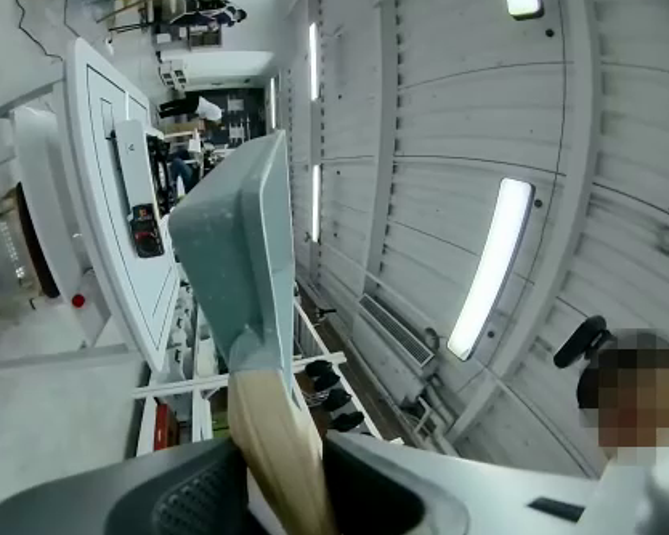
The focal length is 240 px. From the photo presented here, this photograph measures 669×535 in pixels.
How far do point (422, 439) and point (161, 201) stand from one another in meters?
2.65

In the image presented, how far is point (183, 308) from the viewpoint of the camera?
2.66 m

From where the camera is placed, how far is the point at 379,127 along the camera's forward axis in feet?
8.56

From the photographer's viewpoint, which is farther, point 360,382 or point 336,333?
point 336,333

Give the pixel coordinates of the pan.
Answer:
(239, 241)

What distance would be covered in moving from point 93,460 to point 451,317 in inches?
120.04

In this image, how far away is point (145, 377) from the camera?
1.70 m

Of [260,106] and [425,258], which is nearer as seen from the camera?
[425,258]

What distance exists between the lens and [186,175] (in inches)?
146.73

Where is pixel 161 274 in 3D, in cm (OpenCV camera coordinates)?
(-59.6, 0.3, 71.0)

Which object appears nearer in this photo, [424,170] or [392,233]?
[424,170]

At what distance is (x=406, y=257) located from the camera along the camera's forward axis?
2.83m

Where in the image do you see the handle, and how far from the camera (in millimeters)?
(286, 473), 64 millimeters

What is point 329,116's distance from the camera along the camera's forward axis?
4030 mm

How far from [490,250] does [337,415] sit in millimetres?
1621

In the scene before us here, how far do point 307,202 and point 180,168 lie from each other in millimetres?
2545

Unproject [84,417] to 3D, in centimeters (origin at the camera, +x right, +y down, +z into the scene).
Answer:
(-142.2, 81.3, 74.3)

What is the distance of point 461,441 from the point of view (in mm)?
1918

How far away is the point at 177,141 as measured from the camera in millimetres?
4024
